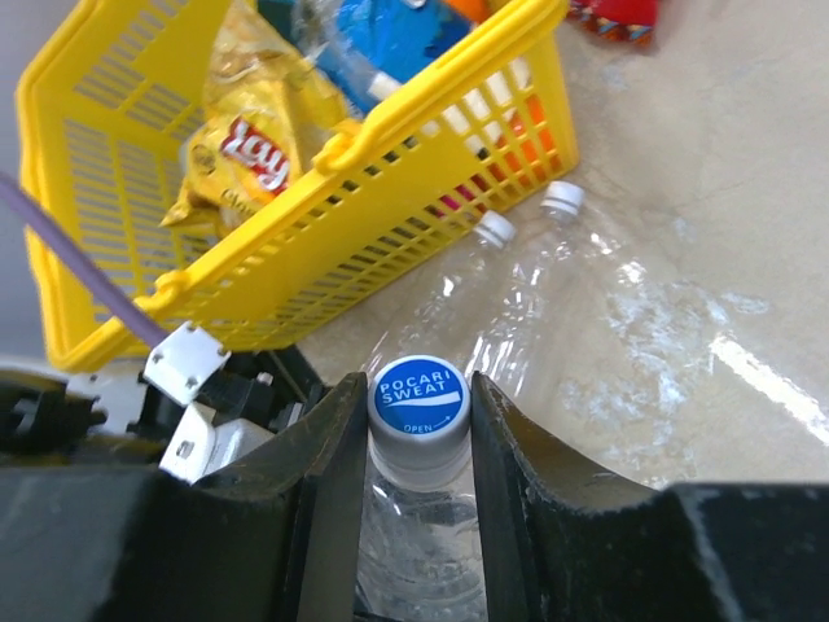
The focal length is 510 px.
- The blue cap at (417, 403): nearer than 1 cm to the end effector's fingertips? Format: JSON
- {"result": false}
